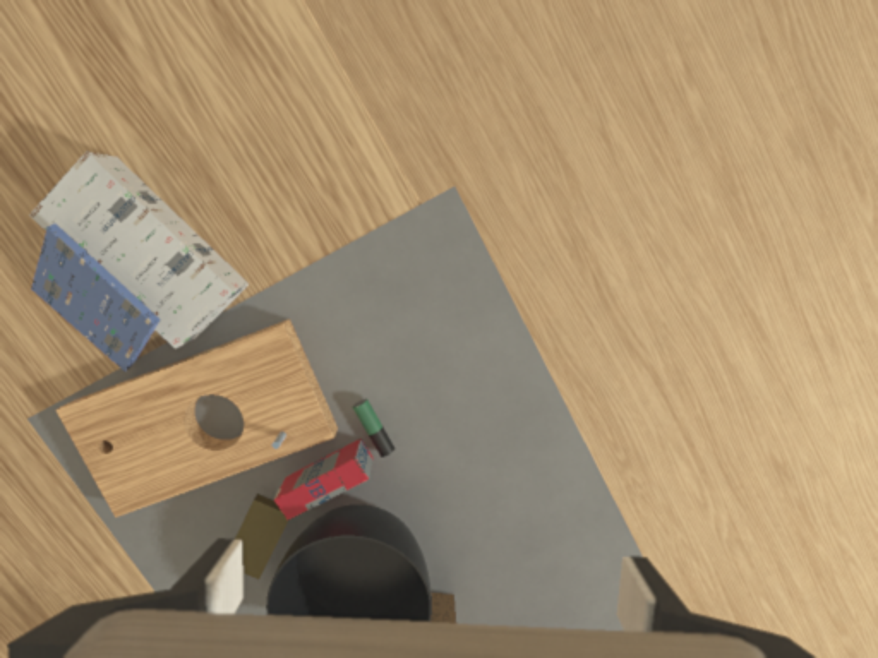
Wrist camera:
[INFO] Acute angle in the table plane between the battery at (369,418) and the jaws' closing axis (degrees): 61°
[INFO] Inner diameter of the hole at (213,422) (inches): 1.9 inches
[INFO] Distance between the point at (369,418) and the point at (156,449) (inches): 6.8 inches
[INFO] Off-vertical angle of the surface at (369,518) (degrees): 9°
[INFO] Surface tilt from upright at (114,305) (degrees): 56°
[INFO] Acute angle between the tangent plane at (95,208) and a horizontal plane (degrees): 0°
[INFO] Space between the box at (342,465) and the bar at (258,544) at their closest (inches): 0.5 inches
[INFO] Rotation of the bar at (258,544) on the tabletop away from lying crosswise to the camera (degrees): 63°
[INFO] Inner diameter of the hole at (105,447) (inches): 0.5 inches
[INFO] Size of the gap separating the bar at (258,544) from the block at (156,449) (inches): 1.2 inches
